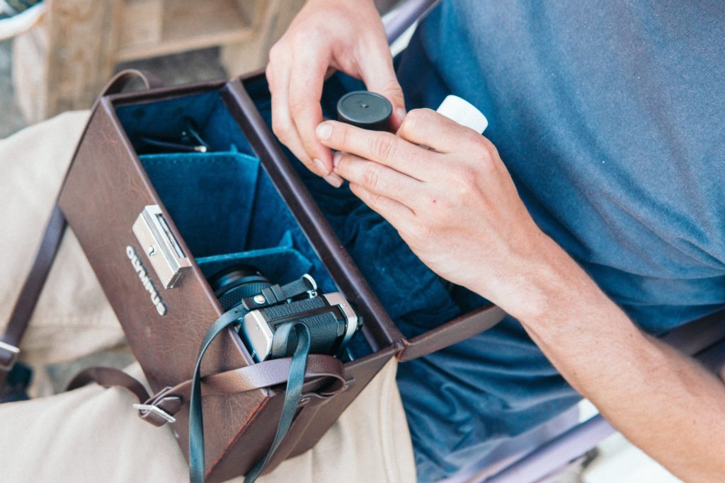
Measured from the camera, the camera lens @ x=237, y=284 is 68.5 cm away.
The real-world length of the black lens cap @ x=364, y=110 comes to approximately 3.5 cm.
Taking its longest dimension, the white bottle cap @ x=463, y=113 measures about 3.5 cm.
